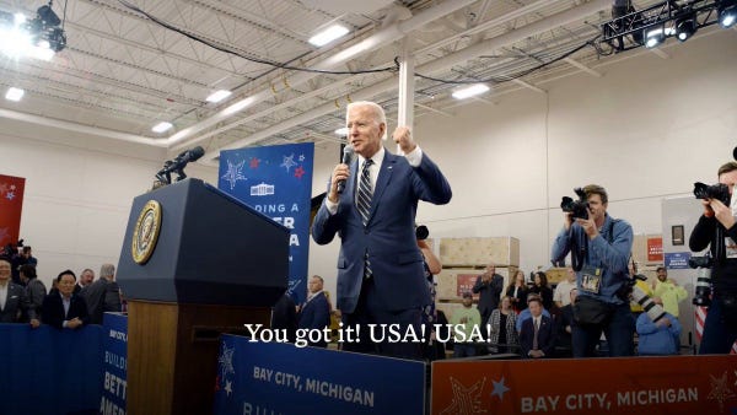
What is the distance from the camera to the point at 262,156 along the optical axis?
5.61 meters

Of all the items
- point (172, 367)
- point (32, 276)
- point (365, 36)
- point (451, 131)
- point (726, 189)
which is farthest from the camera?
point (451, 131)

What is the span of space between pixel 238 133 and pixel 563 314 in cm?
1200

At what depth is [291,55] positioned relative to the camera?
12055mm

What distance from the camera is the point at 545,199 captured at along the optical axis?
12.1m

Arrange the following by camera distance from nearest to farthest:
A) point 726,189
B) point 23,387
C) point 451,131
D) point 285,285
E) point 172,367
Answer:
1. point 172,367
2. point 285,285
3. point 726,189
4. point 23,387
5. point 451,131

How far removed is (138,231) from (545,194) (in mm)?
10790

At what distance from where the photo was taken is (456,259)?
1283 cm

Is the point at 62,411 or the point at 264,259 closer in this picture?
the point at 264,259

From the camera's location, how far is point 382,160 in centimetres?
219

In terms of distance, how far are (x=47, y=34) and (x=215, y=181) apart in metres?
11.9

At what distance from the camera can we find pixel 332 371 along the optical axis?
156cm

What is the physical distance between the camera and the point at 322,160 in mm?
18281

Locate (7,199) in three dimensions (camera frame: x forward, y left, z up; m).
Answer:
(12.49, 7.74, 0.17)

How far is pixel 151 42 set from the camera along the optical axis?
1181 cm

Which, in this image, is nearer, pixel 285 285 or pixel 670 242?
pixel 285 285

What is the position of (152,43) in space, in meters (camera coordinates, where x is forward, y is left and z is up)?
(11.86, 4.39, 3.34)

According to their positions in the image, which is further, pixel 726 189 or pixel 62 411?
pixel 62 411

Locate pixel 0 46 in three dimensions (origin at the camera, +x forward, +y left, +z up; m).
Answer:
(10.41, 6.58, 2.89)

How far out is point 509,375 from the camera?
4.52 ft

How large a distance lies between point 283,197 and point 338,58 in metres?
5.86

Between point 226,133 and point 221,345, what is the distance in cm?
1659

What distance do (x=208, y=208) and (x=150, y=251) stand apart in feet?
1.00
